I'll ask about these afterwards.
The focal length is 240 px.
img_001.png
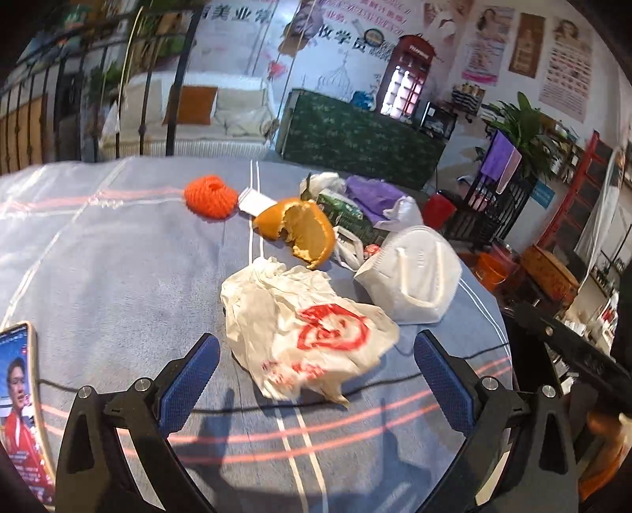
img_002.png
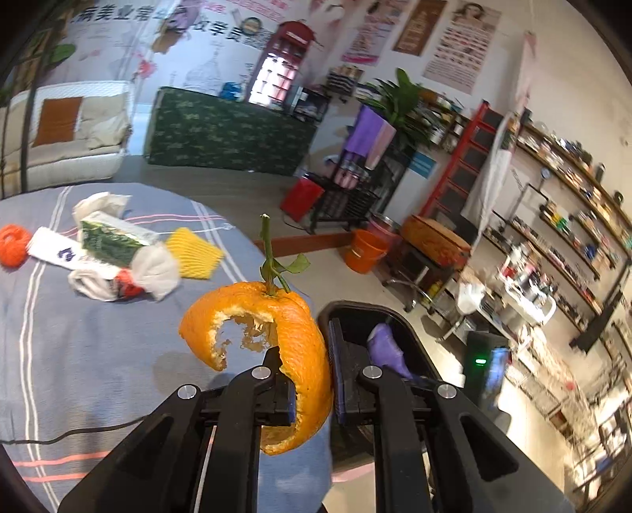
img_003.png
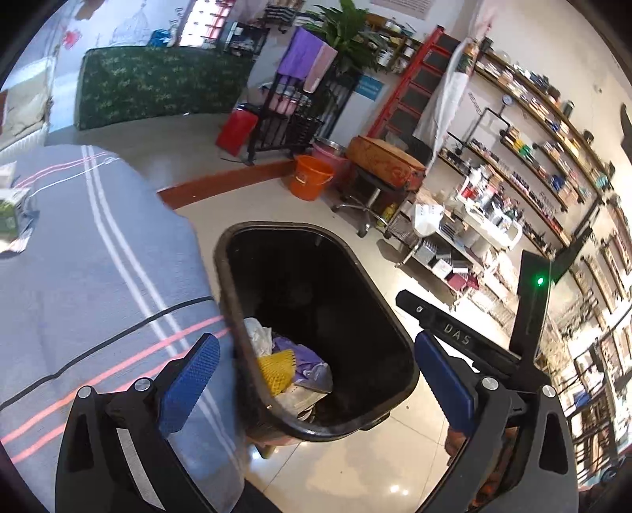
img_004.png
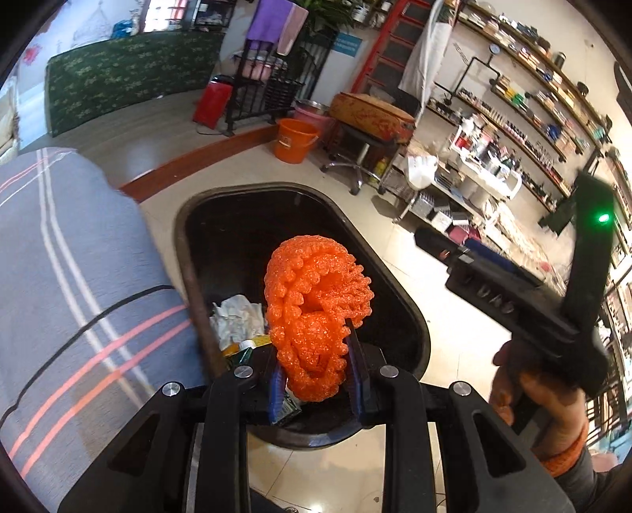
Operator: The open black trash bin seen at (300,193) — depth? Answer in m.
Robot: 0.322m.
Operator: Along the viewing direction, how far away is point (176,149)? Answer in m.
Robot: 1.054m.
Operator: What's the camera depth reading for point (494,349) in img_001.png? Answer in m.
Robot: 0.237m.
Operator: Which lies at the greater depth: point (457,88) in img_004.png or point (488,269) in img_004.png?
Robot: Point (457,88) in img_004.png.
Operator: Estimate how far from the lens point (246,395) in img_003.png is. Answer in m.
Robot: 0.191m.
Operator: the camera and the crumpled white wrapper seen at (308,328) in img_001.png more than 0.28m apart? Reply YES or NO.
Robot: NO.
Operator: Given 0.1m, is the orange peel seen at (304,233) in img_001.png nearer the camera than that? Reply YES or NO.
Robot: NO.
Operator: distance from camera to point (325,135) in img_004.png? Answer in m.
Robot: 1.761m.
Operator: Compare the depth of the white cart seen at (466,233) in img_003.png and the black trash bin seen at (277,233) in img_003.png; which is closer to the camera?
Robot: The black trash bin.
